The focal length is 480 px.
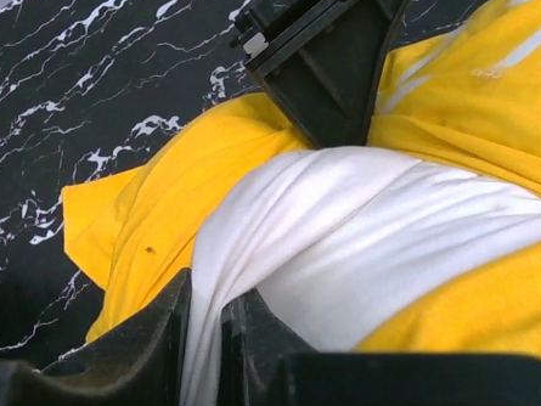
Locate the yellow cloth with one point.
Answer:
(150, 213)

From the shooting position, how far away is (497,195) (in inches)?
6.87

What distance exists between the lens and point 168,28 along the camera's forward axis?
1.424 feet

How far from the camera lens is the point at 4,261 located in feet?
1.233

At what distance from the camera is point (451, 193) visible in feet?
0.570

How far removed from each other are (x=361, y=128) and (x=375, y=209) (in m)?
0.091

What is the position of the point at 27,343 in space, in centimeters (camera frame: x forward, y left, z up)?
(34.3, 18.4, -10.6)

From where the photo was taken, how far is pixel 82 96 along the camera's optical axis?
42.6 centimetres

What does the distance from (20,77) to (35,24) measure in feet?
0.208

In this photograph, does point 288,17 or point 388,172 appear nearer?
point 388,172

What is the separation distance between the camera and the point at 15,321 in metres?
0.353

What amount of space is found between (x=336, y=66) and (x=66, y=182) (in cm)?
26.3

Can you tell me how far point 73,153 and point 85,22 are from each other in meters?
0.146

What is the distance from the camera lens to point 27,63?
18.03 inches

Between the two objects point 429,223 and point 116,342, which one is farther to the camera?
point 429,223

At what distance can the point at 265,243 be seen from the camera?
0.150 m

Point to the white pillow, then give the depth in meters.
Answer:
[381,237], 0.164 meters

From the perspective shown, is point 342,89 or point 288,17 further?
point 342,89

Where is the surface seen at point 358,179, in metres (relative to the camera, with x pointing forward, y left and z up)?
(0.172, -0.030, 0.008)
